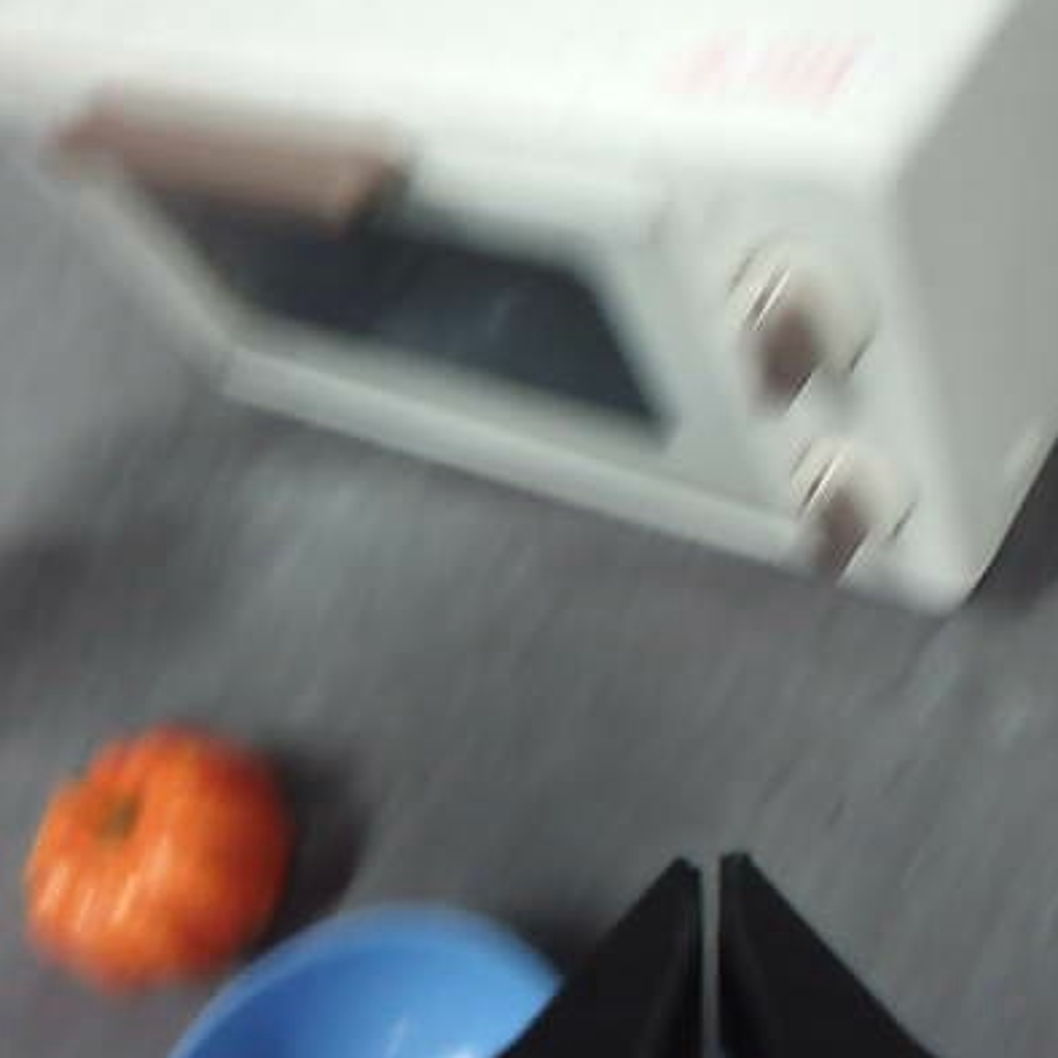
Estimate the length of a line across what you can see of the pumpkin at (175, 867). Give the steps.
True span ≈ 8.4 cm
Edge pixels: (44, 815), (283, 911)
Span in the image = √((283 - 44)² + (911 - 815)²) = 258 px
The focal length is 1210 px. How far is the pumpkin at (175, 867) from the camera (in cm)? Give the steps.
Distance from the camera = focal length × true span / span in the image = 1210 × 8.4 / 258 = 39.4 cm
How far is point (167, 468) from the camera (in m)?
0.564
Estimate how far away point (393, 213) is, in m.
0.369
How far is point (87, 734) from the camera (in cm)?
48.7
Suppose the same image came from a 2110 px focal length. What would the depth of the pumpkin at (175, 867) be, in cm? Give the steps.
Distance from the camera = focal length × true span / span in the image = 2110 × 8.4 / 258 = 68.7 cm
